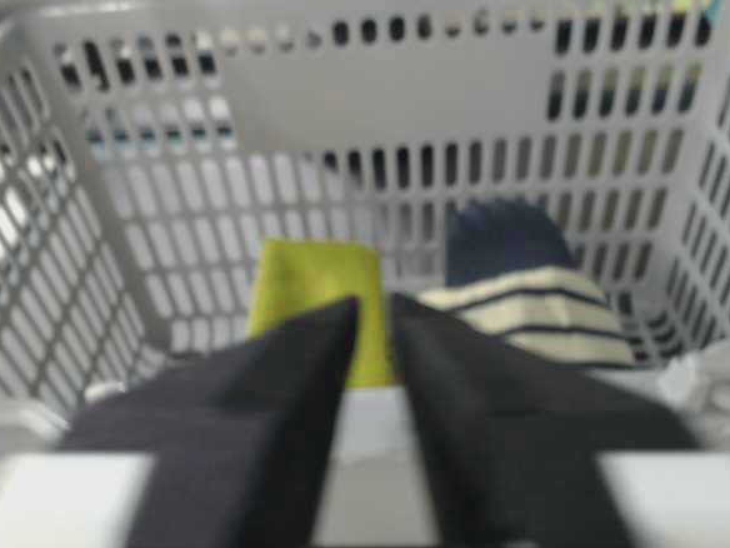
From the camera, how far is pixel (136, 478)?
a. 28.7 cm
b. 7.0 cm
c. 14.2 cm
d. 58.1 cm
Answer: b
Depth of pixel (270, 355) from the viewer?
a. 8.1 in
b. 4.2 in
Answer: b
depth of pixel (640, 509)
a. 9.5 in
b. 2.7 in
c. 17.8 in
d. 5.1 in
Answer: b
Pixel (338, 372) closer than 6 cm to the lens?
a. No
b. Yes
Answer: a
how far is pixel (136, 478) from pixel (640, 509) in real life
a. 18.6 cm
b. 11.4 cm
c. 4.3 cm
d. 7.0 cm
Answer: c
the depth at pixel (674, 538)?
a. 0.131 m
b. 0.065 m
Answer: b
